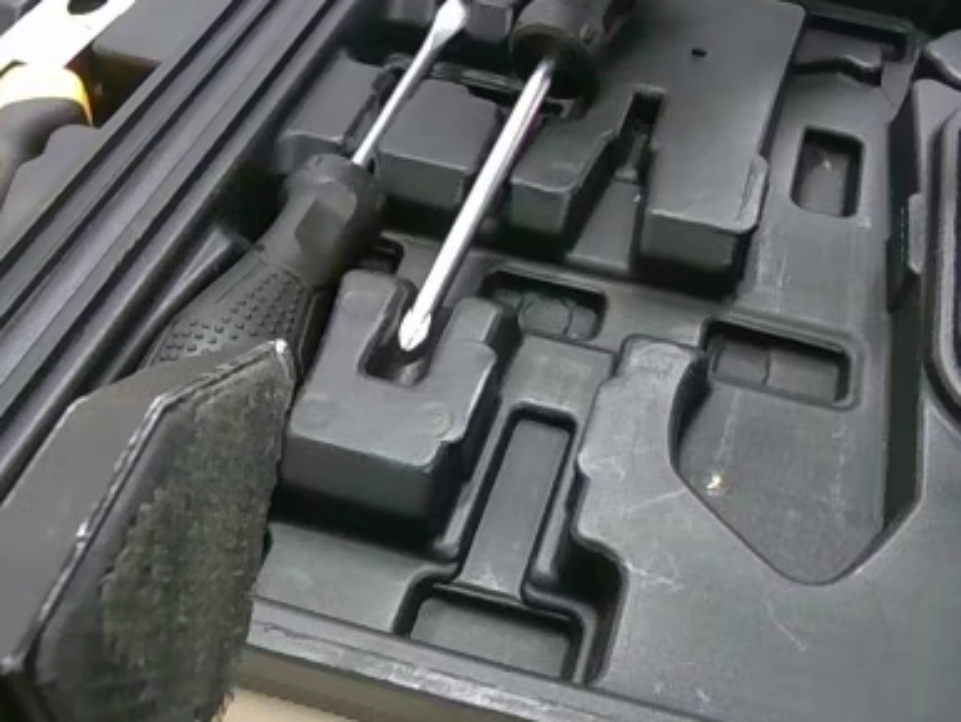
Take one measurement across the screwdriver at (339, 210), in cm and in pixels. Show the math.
Physical span ≈ 1.8 cm
Edge pixels: (294, 174), (371, 236)
Span in pixels = √((371 - 294)² + (236 - 174)²) = 99 px
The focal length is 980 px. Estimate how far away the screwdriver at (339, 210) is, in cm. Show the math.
Depth = focal length × physical span / span in pixels = 980 × 1.8 / 99 = 17.8 cm
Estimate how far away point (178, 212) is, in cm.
17.3
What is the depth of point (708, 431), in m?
0.177
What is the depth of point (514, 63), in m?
0.208
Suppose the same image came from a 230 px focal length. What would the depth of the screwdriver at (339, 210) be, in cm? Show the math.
Depth = focal length × physical span / span in pixels = 230 × 1.8 / 99 = 4.2 cm
